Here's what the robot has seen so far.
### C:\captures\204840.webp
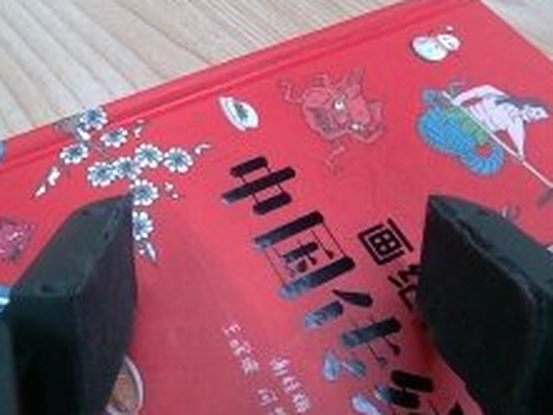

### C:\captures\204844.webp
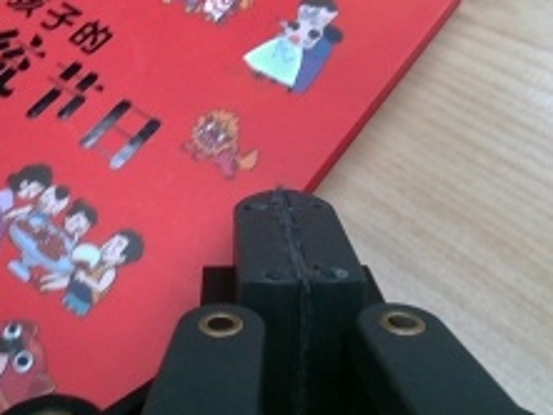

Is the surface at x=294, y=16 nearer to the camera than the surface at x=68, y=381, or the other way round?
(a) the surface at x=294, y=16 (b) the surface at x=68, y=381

(b) the surface at x=68, y=381

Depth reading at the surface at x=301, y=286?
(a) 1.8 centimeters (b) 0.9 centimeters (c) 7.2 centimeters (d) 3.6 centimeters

(c) 7.2 centimeters

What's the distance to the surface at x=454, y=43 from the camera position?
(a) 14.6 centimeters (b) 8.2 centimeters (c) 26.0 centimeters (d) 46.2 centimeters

(a) 14.6 centimeters

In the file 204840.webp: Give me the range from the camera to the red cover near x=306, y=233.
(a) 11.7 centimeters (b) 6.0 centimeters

(a) 11.7 centimeters

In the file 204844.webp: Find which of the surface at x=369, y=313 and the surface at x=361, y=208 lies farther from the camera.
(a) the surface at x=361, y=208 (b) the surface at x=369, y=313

(a) the surface at x=361, y=208

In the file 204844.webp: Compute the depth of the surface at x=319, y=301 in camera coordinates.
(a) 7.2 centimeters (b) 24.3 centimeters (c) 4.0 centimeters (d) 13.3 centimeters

(a) 7.2 centimeters

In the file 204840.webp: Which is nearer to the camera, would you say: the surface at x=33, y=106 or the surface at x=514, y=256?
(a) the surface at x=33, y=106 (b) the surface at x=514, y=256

(b) the surface at x=514, y=256

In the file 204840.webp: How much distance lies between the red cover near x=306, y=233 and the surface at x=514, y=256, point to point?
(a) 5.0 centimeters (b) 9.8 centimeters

(a) 5.0 centimeters

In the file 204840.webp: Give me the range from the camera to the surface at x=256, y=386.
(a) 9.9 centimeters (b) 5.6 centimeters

(a) 9.9 centimeters

